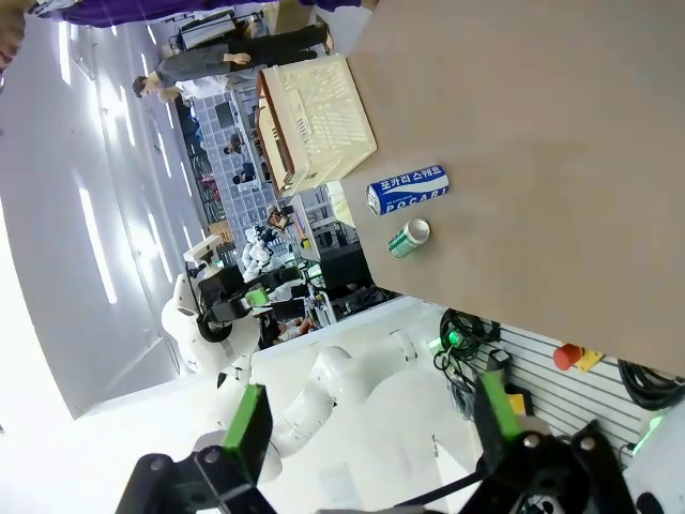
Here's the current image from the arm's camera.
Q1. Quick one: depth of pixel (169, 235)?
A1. 4.9m

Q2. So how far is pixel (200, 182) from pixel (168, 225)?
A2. 0.8m

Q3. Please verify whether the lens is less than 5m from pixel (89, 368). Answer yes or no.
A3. yes

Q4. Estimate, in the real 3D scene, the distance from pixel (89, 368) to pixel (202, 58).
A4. 2.3m

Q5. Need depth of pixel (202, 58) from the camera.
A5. 2.4m

